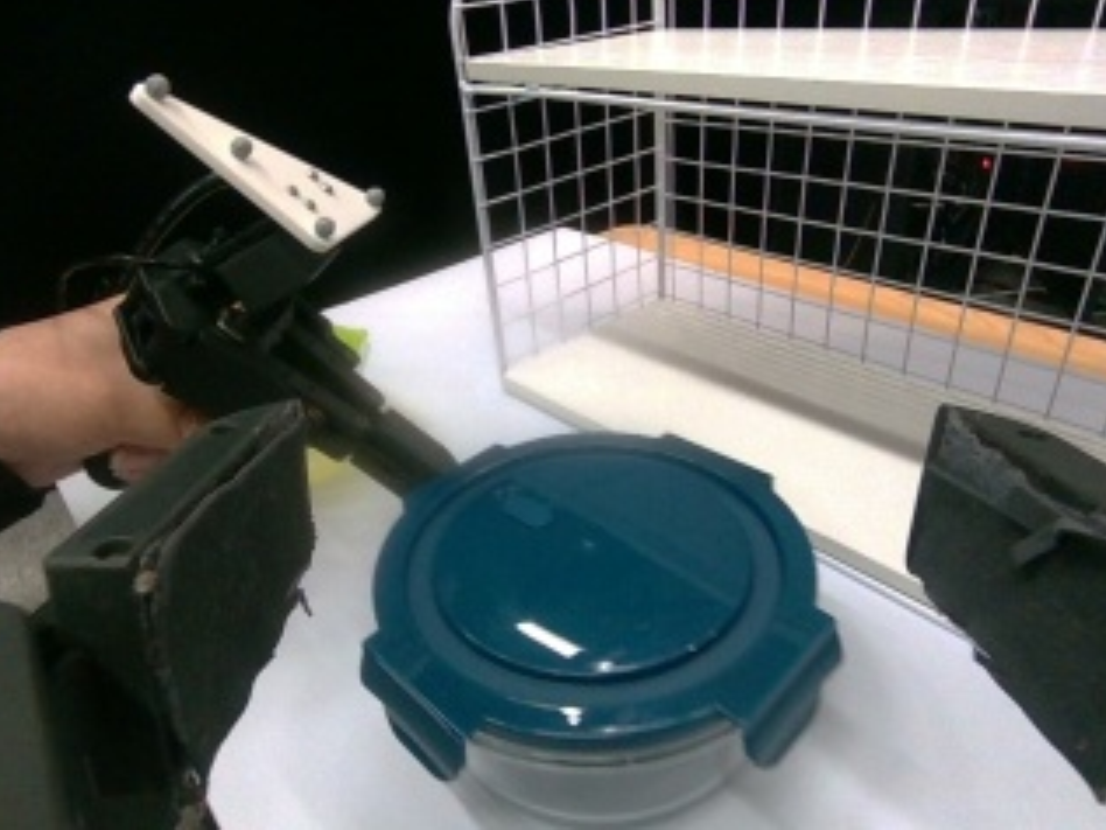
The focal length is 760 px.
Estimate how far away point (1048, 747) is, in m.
0.254
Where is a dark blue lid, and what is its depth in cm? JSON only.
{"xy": [600, 621], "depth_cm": 23.1}
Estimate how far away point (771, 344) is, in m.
0.492
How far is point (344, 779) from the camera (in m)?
0.269
